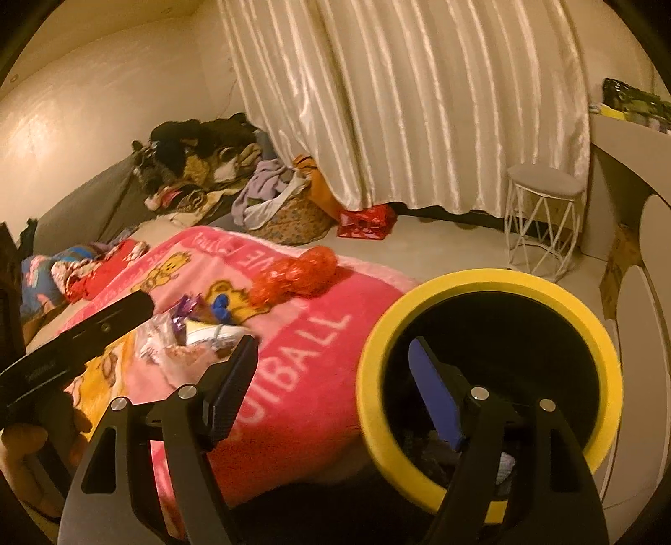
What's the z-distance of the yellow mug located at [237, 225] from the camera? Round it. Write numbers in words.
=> not found
